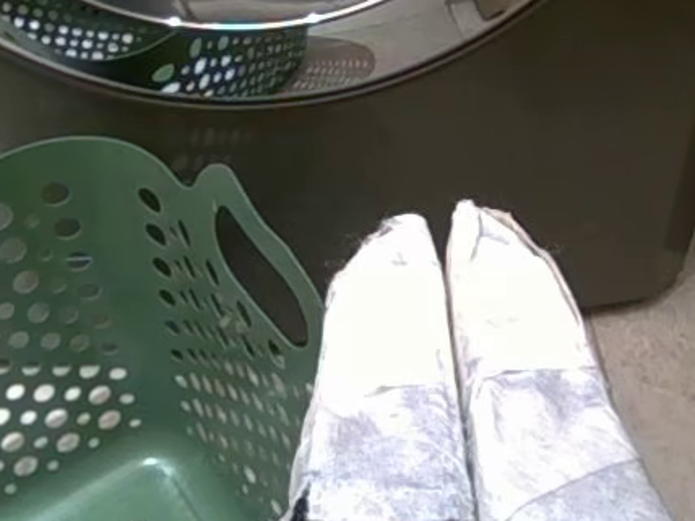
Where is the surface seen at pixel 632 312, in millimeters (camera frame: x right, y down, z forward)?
(240, 44, 901)

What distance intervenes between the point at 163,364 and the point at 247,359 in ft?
0.516

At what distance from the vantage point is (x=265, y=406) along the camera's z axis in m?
0.651

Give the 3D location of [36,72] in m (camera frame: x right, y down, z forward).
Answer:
(-0.196, -0.118, 0.661)

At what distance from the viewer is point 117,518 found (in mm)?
797

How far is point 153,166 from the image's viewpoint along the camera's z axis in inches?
25.10

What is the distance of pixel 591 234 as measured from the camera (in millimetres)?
816

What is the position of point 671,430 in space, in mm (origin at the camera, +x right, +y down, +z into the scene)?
(252, 134, 827)

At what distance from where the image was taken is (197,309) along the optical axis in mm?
683

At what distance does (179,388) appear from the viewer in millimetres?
783

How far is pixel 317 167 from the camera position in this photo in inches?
29.05

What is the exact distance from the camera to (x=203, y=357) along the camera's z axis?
715 millimetres

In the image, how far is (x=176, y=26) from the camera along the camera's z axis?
2.041ft
